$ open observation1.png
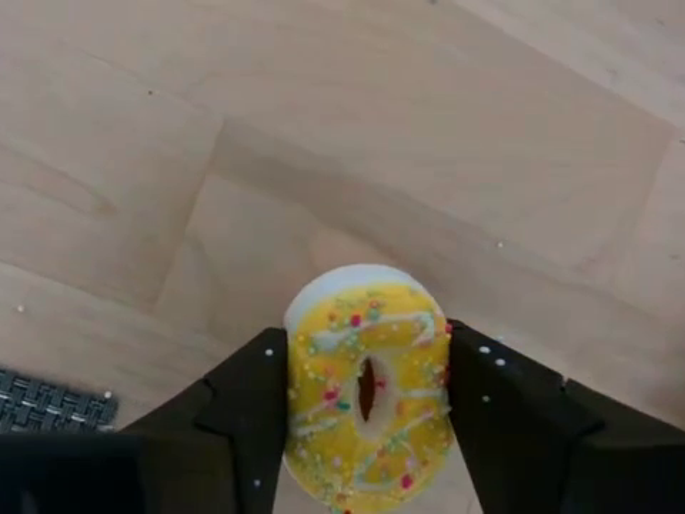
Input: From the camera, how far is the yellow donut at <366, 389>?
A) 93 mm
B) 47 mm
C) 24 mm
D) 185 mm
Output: A
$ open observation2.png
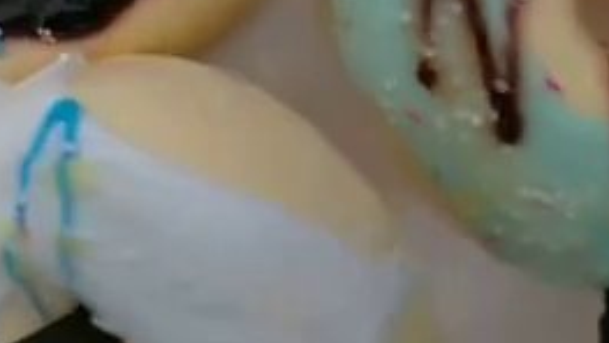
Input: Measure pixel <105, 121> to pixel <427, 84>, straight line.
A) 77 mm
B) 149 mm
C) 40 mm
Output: C
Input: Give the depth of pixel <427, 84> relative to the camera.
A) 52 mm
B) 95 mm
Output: B
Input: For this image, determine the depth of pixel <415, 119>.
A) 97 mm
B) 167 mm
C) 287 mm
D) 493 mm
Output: A
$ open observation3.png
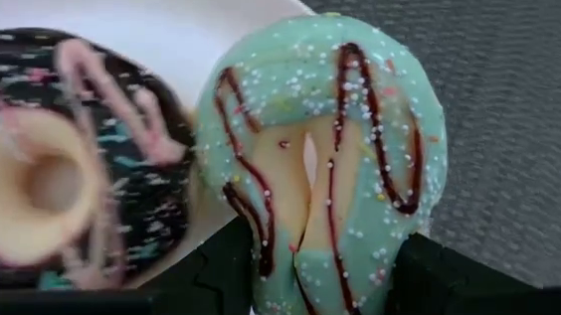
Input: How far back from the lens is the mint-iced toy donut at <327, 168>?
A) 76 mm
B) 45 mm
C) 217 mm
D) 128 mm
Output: A
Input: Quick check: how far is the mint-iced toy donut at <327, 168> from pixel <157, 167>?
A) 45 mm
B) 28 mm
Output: A
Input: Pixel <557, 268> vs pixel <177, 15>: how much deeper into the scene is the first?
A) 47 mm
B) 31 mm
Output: A
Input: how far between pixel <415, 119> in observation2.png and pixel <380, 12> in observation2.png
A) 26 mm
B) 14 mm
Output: B
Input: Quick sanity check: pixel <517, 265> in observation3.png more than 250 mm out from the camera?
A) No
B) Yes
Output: A
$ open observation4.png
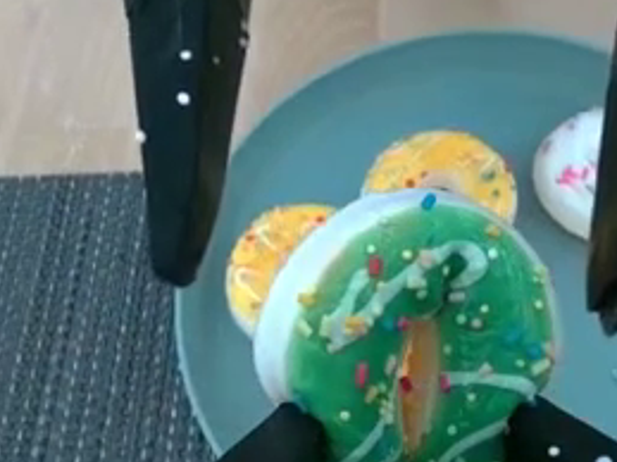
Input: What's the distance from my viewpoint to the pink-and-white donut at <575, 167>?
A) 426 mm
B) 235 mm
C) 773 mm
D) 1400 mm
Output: B
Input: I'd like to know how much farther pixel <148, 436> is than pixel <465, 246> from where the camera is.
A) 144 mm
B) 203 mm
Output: A
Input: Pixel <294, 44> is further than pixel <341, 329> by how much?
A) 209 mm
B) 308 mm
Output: A
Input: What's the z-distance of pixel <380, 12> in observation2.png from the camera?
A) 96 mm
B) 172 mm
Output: A
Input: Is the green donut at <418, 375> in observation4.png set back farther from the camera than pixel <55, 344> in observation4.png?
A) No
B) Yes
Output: A
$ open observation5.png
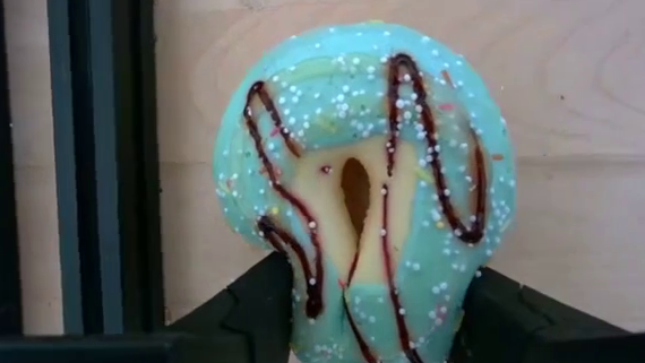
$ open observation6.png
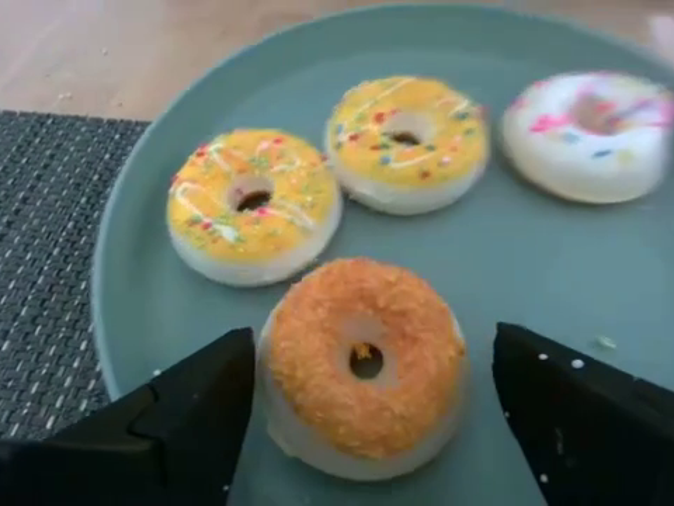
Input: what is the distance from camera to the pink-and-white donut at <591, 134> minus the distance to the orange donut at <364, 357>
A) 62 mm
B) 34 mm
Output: B
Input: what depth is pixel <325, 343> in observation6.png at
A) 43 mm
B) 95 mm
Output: B
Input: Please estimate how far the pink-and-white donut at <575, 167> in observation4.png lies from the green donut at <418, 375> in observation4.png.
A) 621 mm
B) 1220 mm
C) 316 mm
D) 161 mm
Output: D
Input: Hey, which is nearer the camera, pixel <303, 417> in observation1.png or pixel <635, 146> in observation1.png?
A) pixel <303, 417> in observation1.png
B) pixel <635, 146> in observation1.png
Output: A
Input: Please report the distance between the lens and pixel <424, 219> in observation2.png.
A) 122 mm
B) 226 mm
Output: A
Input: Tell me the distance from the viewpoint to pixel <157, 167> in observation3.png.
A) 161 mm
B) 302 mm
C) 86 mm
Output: C
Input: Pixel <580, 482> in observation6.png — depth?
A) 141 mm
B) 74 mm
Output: B
